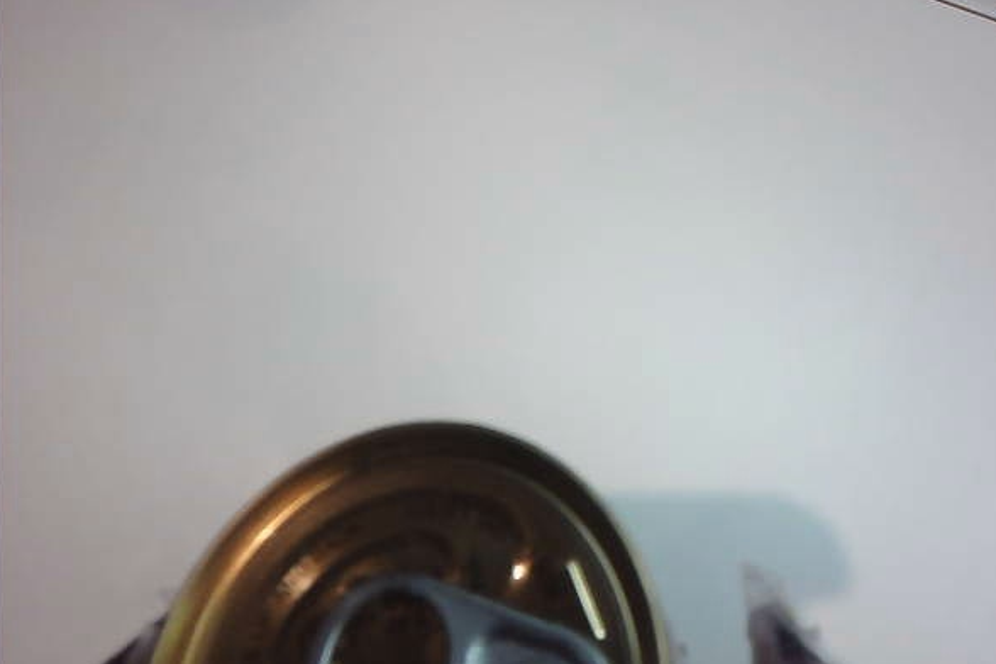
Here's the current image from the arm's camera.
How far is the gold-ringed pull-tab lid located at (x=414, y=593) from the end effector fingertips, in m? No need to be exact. Distance is 0.02 m.
